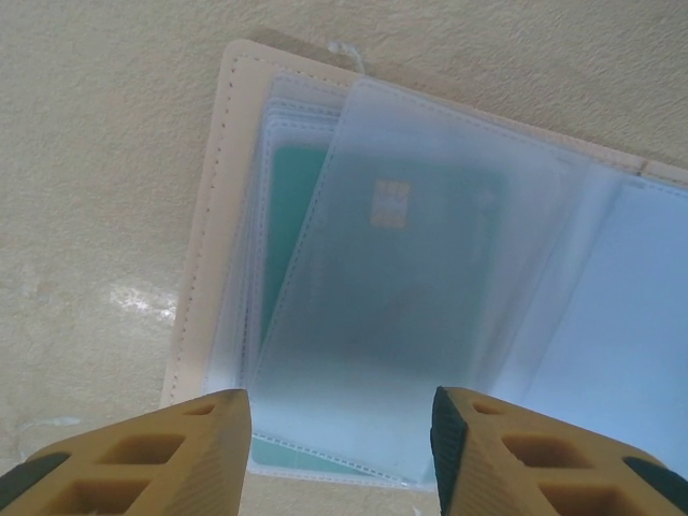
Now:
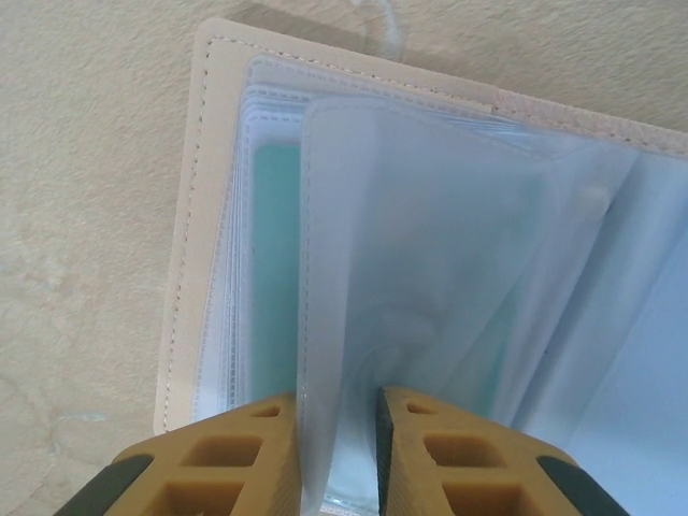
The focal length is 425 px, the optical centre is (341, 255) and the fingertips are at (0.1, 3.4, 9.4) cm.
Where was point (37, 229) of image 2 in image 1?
[13, 238]
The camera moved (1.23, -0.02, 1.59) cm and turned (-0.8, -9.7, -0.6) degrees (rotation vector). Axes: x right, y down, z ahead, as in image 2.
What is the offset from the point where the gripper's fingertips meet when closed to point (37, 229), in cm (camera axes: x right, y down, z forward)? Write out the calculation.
Match in image 1: (13, 238)
Lens distortion: small
Corrected for the turn = (13, 238) rotated by (0.8, 9.7, 0.6) degrees = (115, 231)
Disparity in x = 115 - 37 = 78 px
Pixels from centre = 115 - 341 = -226 px
Depth = (focal length * move right - pixels from centre * move ahead) / disparity = (425 * 1.23 - (-226) * 1.59) / 78 = (522.75 - (-359.34)) / 78 = 882.09 / 78 = 11.3 cm
Right of the camera = (x - centre x) * depth / focal length = (37 - 341) * 11.3 / 425 = -8.1 cm
Down from the camera = (y - centre y) * depth / focal length = (229 - 255) * 11.3 / 425 = -0.7 cm
From the fingertips = (right, down, depth) - fingertips = (-8.1, -0.7, 11.3) - (0.1, 3.4, 9.4) = (-8.2, -4.1, 1.9) cm
If I closed now, would that point be between the fingertips? no
